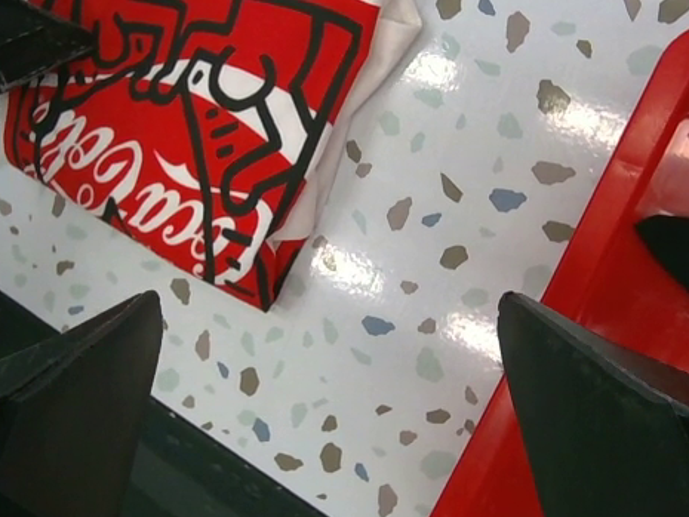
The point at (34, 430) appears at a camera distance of 8.6 centimetres.
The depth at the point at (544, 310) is 12.7 centimetres.
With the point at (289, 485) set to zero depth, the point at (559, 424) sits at -26.1 centimetres.
